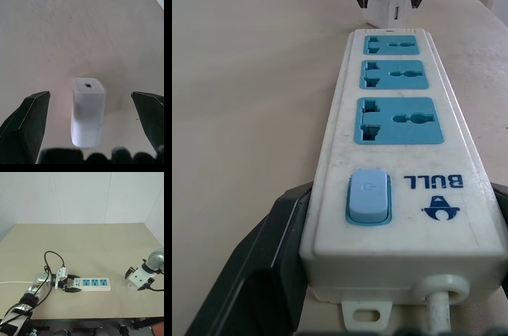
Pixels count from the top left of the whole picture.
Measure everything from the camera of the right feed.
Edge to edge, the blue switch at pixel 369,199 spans 12 millimetres.
